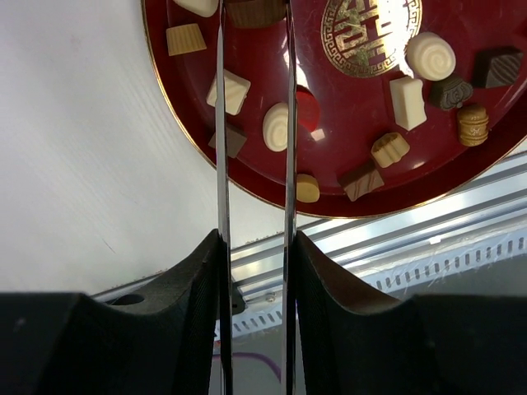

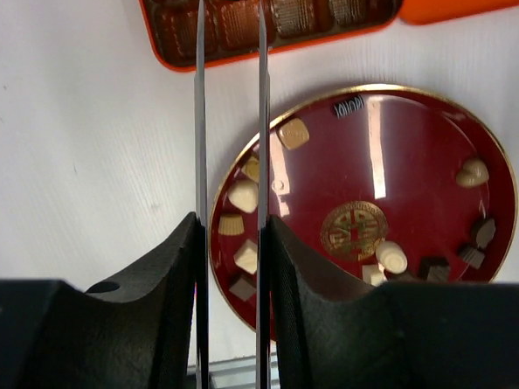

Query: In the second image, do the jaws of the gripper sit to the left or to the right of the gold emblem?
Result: left
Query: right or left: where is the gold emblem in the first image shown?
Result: right
